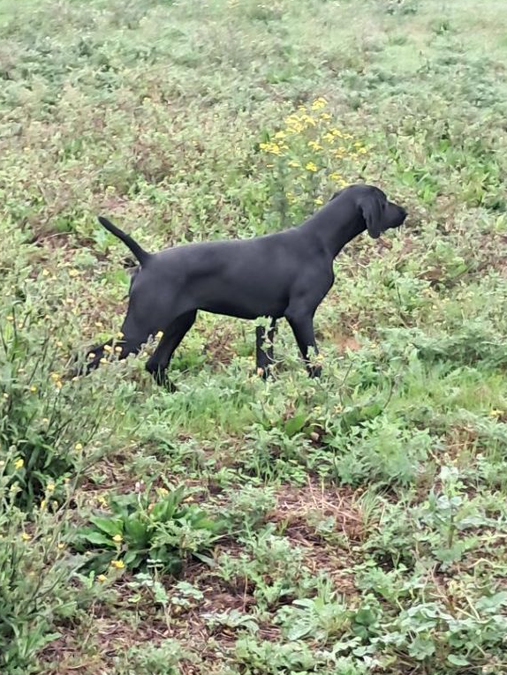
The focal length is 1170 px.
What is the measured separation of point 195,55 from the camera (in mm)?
12041

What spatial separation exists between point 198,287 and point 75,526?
1667 mm

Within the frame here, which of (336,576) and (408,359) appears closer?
(336,576)

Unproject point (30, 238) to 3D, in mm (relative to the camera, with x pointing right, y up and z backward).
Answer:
(-1499, 665, -7905)

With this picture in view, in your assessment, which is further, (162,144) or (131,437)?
(162,144)

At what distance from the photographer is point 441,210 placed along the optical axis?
8300mm

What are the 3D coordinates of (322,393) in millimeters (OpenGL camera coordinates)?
(326, -266, -5473)

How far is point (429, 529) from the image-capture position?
15.3 ft

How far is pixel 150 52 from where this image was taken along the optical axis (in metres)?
12.0

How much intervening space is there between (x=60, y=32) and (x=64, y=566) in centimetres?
989

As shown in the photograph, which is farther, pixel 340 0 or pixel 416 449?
pixel 340 0

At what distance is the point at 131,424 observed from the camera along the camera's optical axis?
5424 millimetres

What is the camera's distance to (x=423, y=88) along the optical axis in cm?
1096

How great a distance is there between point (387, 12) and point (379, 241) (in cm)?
772

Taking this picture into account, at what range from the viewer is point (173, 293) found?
17.8 feet

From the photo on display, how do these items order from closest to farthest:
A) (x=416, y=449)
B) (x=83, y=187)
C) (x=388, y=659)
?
(x=388, y=659), (x=416, y=449), (x=83, y=187)

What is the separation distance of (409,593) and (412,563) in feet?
0.75

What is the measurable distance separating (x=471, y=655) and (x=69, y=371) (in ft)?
6.80

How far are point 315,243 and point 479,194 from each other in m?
3.33

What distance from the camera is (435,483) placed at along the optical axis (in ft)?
16.6

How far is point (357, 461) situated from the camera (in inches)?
201

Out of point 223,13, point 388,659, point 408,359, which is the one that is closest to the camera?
point 388,659

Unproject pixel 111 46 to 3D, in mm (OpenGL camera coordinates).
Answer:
(-1448, 2979, -12035)
